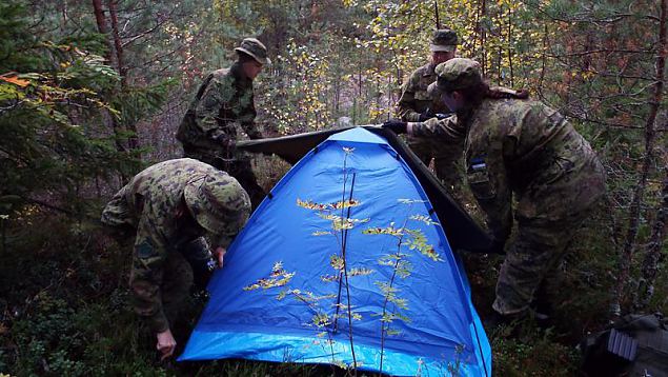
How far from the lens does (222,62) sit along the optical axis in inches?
410

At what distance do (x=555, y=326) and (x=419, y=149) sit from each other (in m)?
2.42

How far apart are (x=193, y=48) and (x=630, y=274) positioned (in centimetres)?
887

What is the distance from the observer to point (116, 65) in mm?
5766

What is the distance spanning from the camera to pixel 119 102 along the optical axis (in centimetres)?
413

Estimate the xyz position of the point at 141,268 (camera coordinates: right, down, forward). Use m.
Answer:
(-1.16, 0.48, 2.91)

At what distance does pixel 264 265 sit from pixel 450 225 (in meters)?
1.59

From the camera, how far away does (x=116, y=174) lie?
4.47 meters

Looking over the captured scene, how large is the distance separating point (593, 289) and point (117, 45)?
5317 mm

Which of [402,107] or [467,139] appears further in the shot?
[402,107]

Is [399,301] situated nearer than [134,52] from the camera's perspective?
Yes

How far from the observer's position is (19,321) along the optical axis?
339 centimetres

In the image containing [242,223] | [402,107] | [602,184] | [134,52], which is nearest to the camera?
[242,223]

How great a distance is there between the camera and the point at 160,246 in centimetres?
291

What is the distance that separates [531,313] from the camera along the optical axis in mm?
3777

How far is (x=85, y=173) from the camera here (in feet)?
12.9

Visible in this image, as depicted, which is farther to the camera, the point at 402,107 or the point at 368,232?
the point at 402,107

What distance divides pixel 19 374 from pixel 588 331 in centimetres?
405

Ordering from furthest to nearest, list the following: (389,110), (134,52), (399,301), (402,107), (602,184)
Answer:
(389,110) → (134,52) → (402,107) → (602,184) → (399,301)

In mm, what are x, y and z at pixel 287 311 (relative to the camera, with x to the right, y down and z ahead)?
(-324, 857, 3379)

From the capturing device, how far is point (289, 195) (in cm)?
389

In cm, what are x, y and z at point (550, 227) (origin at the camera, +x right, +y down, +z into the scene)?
(157, 29, 350)

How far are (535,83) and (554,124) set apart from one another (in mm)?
1727
